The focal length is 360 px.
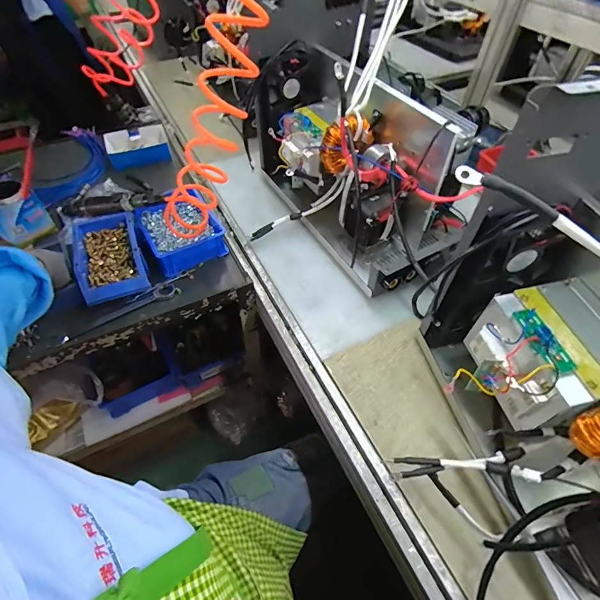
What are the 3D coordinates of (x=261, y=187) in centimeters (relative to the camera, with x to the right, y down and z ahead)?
(-10.6, -31.6, 99.4)

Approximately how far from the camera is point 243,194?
3.288 feet

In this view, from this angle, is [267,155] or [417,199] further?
[267,155]

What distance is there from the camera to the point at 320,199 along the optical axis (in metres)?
0.821

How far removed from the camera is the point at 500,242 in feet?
1.446

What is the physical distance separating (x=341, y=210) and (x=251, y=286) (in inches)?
10.11

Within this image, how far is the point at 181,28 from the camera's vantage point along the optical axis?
1438 millimetres

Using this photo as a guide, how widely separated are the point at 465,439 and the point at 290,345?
1.063ft

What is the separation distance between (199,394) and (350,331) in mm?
555

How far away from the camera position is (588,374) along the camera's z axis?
418mm

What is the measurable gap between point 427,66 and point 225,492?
170.2 centimetres

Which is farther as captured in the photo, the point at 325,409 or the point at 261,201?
the point at 261,201

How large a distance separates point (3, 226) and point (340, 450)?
81.2 cm

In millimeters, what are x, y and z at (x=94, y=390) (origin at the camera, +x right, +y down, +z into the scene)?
(-500, 221, 866)

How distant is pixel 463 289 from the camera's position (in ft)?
1.731

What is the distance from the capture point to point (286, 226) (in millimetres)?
830

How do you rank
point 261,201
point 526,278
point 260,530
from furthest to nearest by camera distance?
point 261,201 > point 260,530 > point 526,278

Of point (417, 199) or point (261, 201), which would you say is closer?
point (417, 199)

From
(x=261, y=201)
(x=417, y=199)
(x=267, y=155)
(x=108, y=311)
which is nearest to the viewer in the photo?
(x=108, y=311)

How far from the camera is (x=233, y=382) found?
3.388 ft

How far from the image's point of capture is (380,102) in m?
0.722

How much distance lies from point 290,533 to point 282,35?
3.234 feet

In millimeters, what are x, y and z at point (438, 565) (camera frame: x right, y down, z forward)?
(178, 341, 456)
